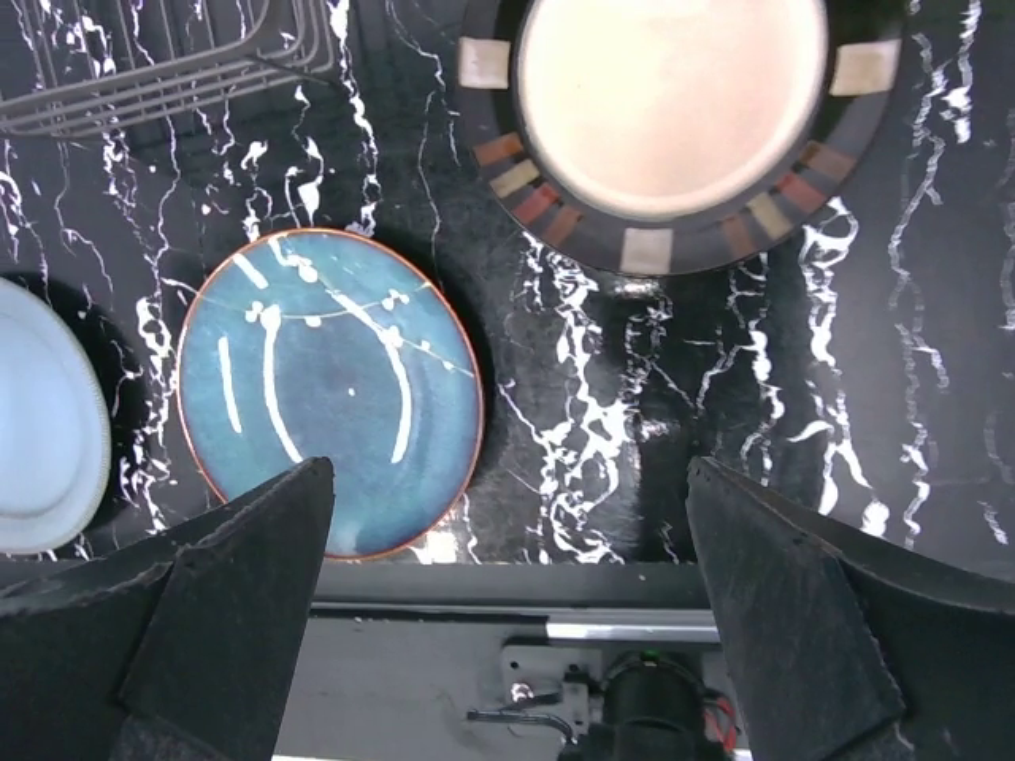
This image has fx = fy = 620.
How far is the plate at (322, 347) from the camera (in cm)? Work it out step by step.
True size ≈ 21.2 cm
Edges: (188, 311), (473, 464)
Size in pixels = √((473 - 188)² + (464 - 311)²) = 323 px
Depth = focal length · true size / size in pixels = 620 · 21.2 / 323 = 40.7 cm
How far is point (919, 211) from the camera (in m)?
0.33
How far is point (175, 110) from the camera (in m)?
0.41
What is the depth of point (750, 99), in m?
0.32
